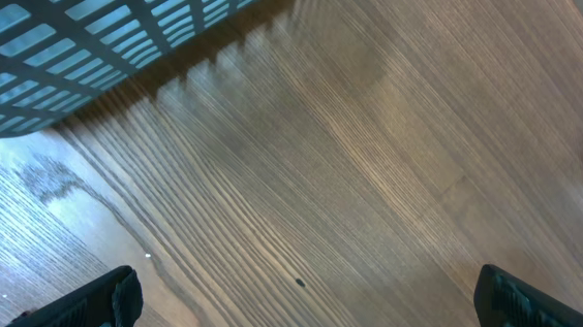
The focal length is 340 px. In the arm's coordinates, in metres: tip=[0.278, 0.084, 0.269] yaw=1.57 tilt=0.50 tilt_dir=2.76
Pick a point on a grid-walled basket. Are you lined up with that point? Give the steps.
Grid-walled basket: at (72, 32)
Where the gripper would land: (256, 197)
Error right in the picture: about -0.108 m
Error up in the picture: about 0.106 m
Picture right, in the arm's axes = (cos(yaw), sin(yaw)) = (cos(1.57), sin(1.57)) = (0.001, 1.000)
Picture up, in the arm's axes = (-sin(yaw), cos(yaw)) = (-1.000, 0.001)
Move = error right * picture right + error up * picture up = -0.108 * (0.001, 1.000) + 0.106 * (-1.000, 0.001) = (-0.106, -0.108) m
Target = tip + move = (0.278, 0.084) + (-0.106, -0.108) = (0.172, -0.024) m
Length of the move = sqrt((-0.106)^2 + (-0.108)^2) = 0.151 m
Lined up (within 0.02 m)? 0.151 >= 0.02, so no
